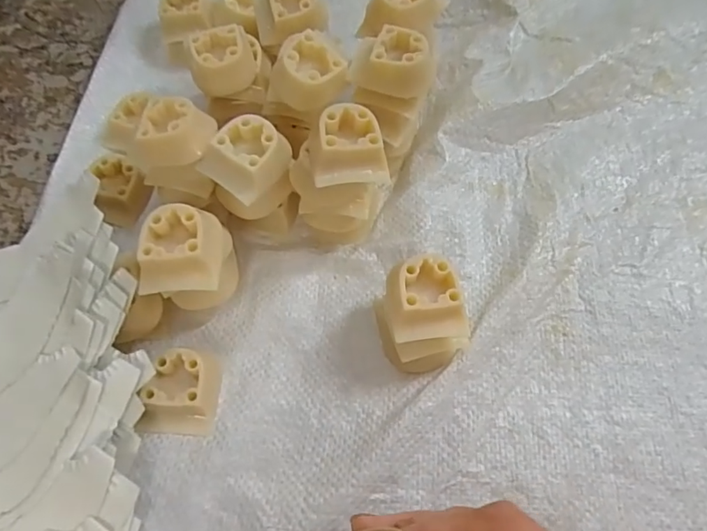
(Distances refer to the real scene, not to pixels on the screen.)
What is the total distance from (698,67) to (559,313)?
238 millimetres

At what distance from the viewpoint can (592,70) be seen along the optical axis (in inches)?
13.72

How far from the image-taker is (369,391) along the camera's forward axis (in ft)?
0.876

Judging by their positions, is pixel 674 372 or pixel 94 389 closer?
pixel 94 389

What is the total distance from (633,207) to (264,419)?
0.869 feet

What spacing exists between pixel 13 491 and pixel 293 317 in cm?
15.1

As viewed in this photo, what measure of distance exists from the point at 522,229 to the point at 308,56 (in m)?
0.165

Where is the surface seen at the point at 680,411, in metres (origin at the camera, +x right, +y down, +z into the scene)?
(0.176, 0.079, 0.267)

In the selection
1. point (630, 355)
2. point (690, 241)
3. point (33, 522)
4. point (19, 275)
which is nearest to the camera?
point (33, 522)

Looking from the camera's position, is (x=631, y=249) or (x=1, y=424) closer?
(x=1, y=424)

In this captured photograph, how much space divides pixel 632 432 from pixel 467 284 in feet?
0.379

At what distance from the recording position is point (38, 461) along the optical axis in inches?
8.88

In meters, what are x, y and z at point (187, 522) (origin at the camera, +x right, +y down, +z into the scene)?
(-0.078, 0.122, 0.234)

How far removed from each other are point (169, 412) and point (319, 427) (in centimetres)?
7.7

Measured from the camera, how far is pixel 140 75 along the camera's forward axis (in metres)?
0.355

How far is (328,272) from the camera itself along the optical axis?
0.294 metres

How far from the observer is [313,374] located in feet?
0.886

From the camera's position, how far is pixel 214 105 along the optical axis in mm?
325

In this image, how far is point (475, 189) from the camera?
0.321 meters

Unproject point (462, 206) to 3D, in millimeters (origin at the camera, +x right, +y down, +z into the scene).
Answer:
(69, -37, 314)

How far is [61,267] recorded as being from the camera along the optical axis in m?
0.244

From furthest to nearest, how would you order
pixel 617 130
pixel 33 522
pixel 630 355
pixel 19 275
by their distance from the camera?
pixel 617 130
pixel 630 355
pixel 19 275
pixel 33 522

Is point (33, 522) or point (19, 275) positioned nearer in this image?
point (33, 522)
